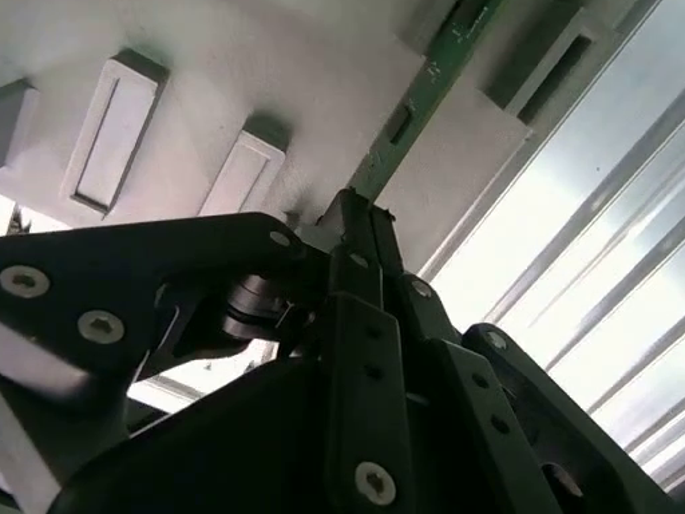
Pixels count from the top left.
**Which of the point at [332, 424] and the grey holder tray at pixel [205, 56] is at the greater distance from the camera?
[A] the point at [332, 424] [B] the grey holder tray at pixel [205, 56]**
[B]

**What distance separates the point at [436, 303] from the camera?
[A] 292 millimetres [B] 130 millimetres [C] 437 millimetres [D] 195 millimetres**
[B]

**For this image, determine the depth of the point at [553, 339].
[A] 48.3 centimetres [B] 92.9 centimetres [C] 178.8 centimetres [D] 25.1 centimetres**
[D]

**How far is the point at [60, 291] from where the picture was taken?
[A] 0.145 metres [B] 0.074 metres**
[B]

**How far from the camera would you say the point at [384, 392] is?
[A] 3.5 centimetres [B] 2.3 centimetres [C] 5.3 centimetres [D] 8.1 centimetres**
[D]

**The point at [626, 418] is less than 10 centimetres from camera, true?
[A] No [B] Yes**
[A]

